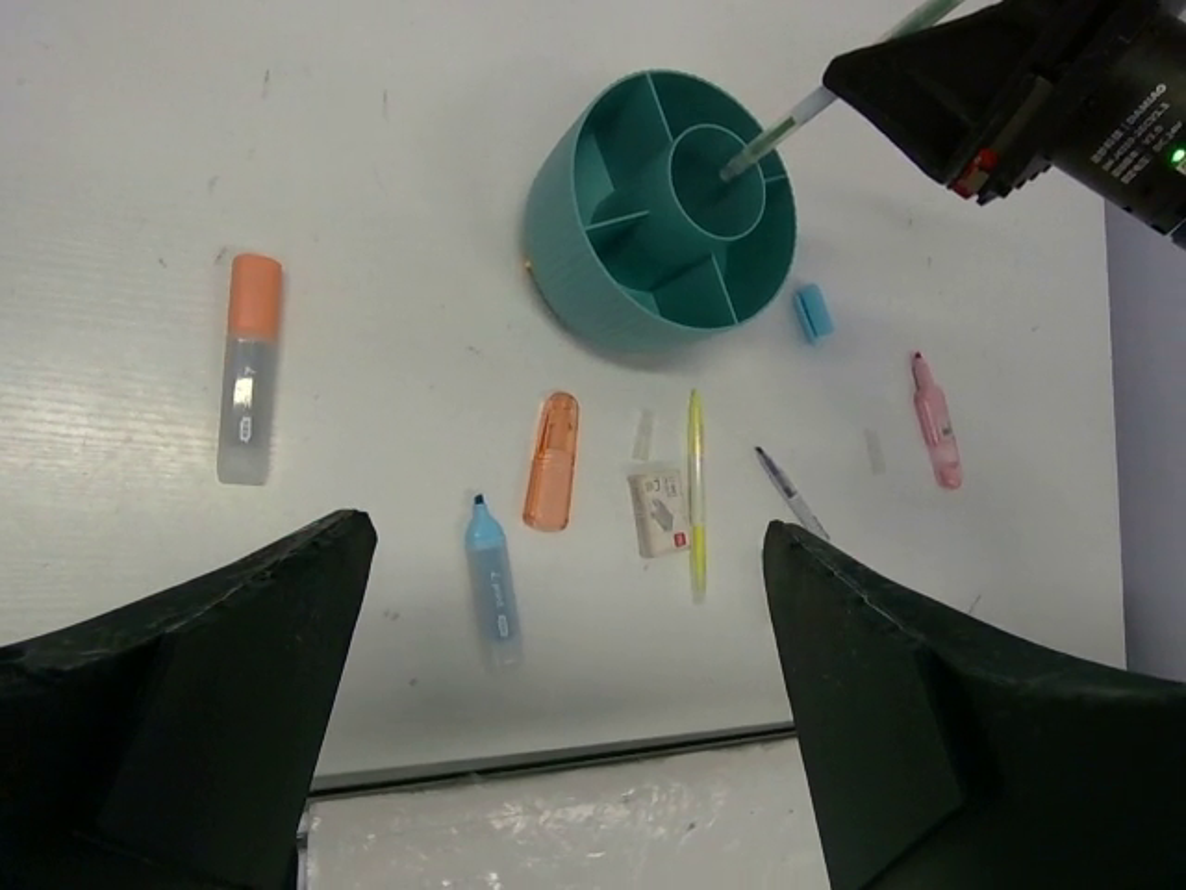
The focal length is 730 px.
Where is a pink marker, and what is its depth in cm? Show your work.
Position in the image: (929, 397)
Endpoints: (917, 352), (951, 489)
Span in the image = sqrt((951 - 917)^2 + (489 - 352)^2) = 141 px
Real span ≈ 11.8 cm
Depth = focal length * real span / span in the image = 730 * 11.8 / 141 = 61.1 cm
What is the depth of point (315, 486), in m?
0.39
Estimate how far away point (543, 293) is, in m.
0.44
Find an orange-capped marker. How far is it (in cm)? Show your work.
Position in the image: (256, 277)
Endpoints: (242, 482), (259, 254)
Span in the image = sqrt((259 - 242)^2 + (482 - 254)^2) = 229 px
Real span ≈ 11.8 cm
Depth = focal length * real span / span in the image = 730 * 11.8 / 229 = 37.6 cm
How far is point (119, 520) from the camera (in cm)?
35.3
